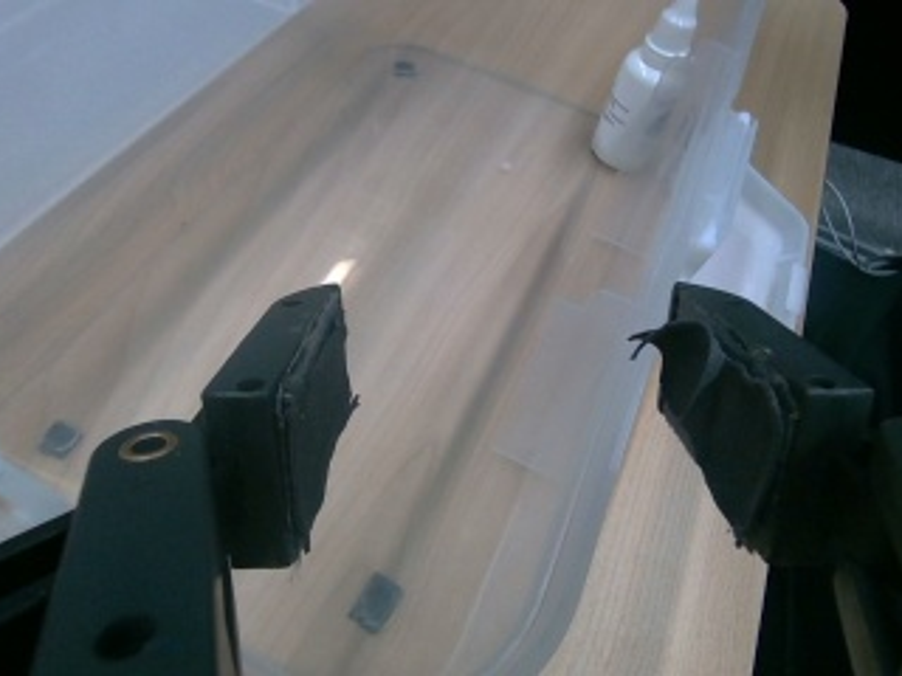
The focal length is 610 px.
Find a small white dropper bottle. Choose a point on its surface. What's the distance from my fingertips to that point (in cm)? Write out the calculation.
Where the fingertips would meet: at (514, 378), depth ≈ 11.4 cm
Small white dropper bottle: at (646, 88), depth ≈ 27.7 cm
Ahead = object depth − fingertip depth = 27.7 − 11.4 = 16.3 cm
Right of the fingertips ≈ 7.4 cm
Down from the fingertips ≈ -12.1 cm
Distance = √(ahead² + right² + down²) = √(16.3² + 7.4² + (-12.1)²) = 21.6 cm
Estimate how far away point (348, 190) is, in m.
0.285
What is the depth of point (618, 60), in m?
0.377
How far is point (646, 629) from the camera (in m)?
0.196
